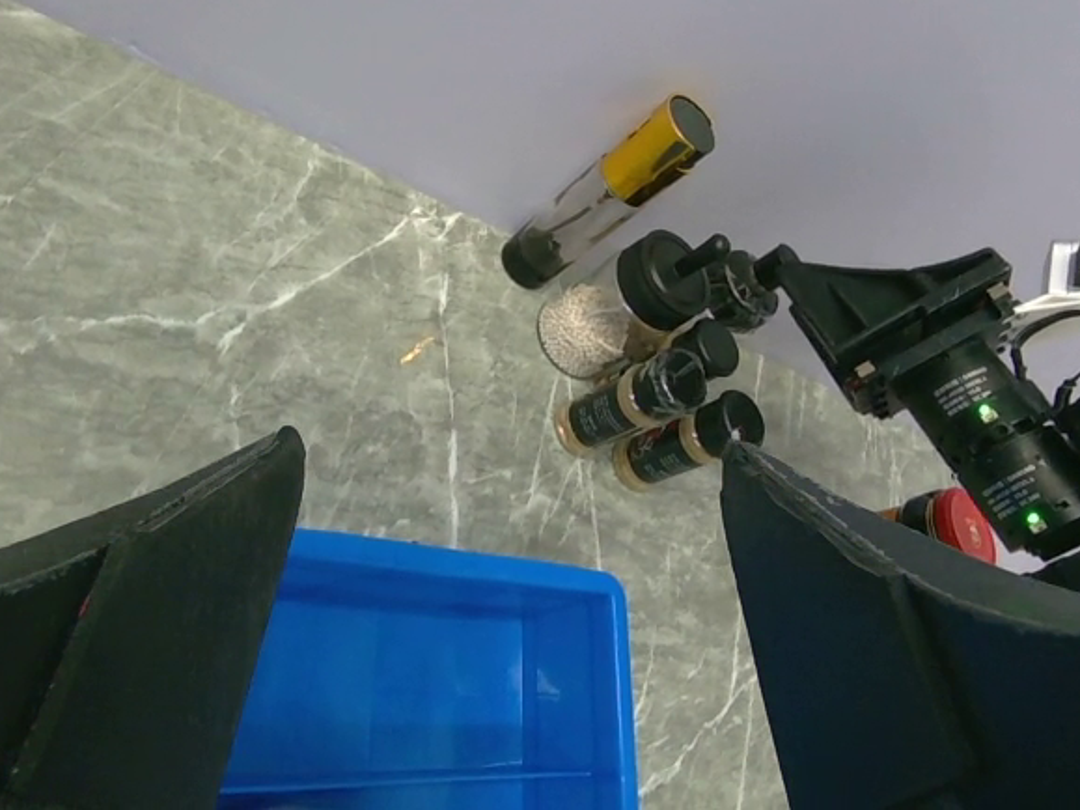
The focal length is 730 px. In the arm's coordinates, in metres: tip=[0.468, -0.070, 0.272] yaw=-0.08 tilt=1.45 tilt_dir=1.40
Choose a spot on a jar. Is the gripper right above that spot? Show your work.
Jar: pixel (609, 320)
Going straight down, the gripper lands at: (195, 634)
Gap right in the picture ≈ 0.195 m
Gap up in the picture ≈ 0.214 m
Picture right, in the arm's axes = (cos(yaw), sin(yaw)) = (cos(-0.08), sin(-0.08)) = (0.997, -0.080)
Picture up, in the arm's axes = (-sin(yaw), cos(yaw)) = (0.080, 0.997)
Move = gap right × picture right + gap up × picture up = 0.195 × (0.997, -0.080) + 0.214 × (0.080, 0.997) = (0.212, 0.198) m
Goal = tip + move = (0.468, -0.070) + (0.212, 0.198) = (0.680, 0.128) m
Distance to move = √(0.212² + 0.198²) = 0.290 m
Lined up (within 0.02 m)? 0.290 ≥ 0.02, so no
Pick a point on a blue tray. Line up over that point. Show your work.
Blue tray: pixel (431, 678)
Going straight down, the gripper lands at: (195, 634)
Gap right in the picture ≈ 0.119 m
Gap up in the picture ≈ -0.009 m
Picture right, in the arm's axes = (cos(yaw), sin(yaw)) = (cos(-0.08), sin(-0.08)) = (0.997, -0.080)
Picture up, in the arm's axes = (-sin(yaw), cos(yaw)) = (0.080, 0.997)
Move = gap right × picture right + gap up × picture up = 0.119 × (0.997, -0.080) + (-0.009) × (0.080, 0.997) = (0.118, -0.018) m
Goal = tip + move = (0.468, -0.070) + (0.118, -0.018) = (0.586, -0.088) m
Distance to move = √(0.118² + (-0.018)²) = 0.119 m
Already lined up (within 0.02 m)? 0.119 ≥ 0.02, so no
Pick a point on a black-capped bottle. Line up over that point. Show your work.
Black-capped bottle: pixel (692, 441)
Going straight down, the gripper lands at: (195, 634)
Gap right in the picture ≈ 0.252 m
Gap up in the picture ≈ 0.138 m
Picture right, in the arm's axes = (cos(yaw), sin(yaw)) = (cos(-0.08), sin(-0.08)) = (0.997, -0.080)
Picture up, in the arm's axes = (-sin(yaw), cos(yaw)) = (0.080, 0.997)
Move = gap right × picture right + gap up × picture up = 0.252 × (0.997, -0.080) + 0.138 × (0.080, 0.997) = (0.262, 0.117) m
Goal = tip + move = (0.468, -0.070) + (0.262, 0.117) = (0.730, 0.047) m
Distance to move = √(0.262² + 0.117²) = 0.287 m
Already lined up (within 0.02 m)? 0.287 ≥ 0.02, so no
